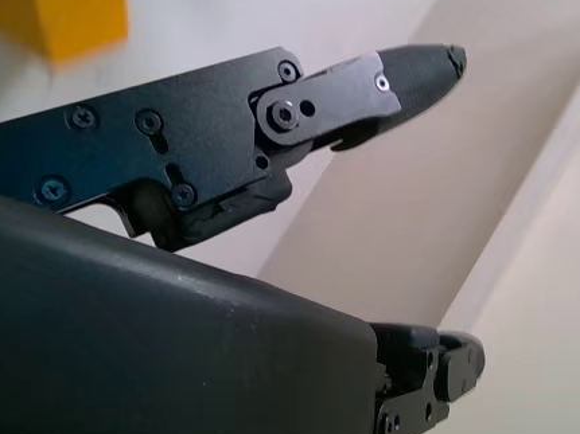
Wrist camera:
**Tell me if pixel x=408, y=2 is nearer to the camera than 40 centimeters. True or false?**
false

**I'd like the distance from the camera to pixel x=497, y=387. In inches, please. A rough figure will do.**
27 inches

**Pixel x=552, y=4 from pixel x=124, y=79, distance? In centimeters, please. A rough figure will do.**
65 centimeters

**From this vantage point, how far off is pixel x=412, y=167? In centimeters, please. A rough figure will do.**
72 centimeters

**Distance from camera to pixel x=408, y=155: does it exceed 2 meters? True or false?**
false

